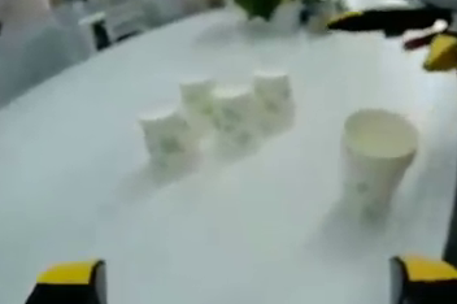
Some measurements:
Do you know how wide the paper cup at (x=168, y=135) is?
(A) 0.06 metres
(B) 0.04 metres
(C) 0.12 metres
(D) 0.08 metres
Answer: A
